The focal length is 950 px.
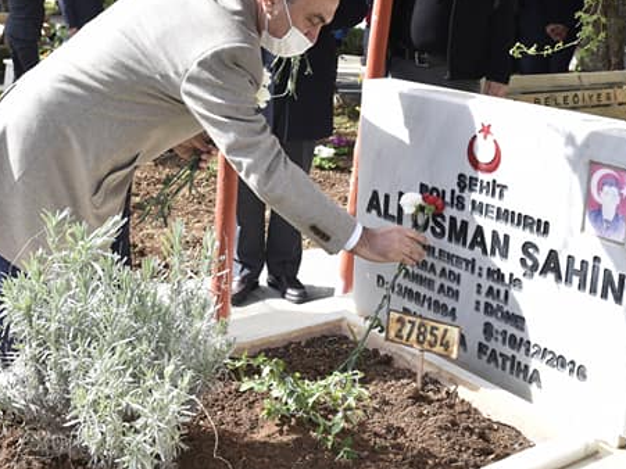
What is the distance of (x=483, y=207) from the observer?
2.62 meters

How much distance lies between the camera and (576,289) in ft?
7.91

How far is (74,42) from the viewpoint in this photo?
271 cm

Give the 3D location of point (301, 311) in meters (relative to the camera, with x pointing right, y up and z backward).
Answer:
(-0.04, -0.24, -3.01)

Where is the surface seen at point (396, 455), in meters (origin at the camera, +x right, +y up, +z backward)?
(0.19, -0.52, -2.27)

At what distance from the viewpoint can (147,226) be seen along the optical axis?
5612mm

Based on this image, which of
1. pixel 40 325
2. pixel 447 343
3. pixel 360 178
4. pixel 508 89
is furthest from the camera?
pixel 508 89

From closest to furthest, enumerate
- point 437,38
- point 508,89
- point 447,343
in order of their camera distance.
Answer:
point 447,343 → point 437,38 → point 508,89

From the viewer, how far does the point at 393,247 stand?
2.46m

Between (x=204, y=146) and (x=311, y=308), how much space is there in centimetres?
65

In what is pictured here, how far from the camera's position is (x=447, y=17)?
438 centimetres

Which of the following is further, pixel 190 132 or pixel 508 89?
pixel 508 89

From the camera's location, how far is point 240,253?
15.0ft

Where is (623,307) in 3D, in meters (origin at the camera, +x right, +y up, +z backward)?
(0.74, -0.17, -2.30)

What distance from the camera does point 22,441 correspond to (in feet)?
7.00

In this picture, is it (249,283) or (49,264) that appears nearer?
(49,264)

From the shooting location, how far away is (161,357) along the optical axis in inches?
78.1

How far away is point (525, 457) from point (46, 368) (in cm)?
110

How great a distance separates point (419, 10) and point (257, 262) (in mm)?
1418

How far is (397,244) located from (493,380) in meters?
0.52

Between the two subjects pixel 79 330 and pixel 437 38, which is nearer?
pixel 79 330

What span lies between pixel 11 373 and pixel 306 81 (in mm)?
2564

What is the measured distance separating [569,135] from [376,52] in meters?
1.64
